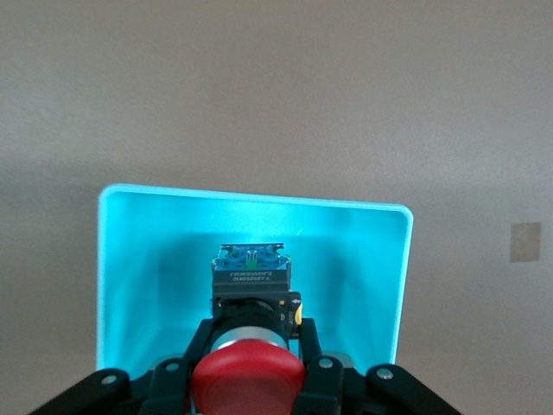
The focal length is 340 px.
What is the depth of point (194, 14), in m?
0.204
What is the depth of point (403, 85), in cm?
22.2
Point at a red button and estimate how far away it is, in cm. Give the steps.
Position in the image: (248, 380)
Endpoints: (192, 376), (305, 376)
Apparent size = 305 - 192 = 113 px
Real size: about 3.6 cm
Distance = focal length * real size / apparent size = 340 * 3.6 / 113 = 10.8 cm
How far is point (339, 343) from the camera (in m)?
0.227
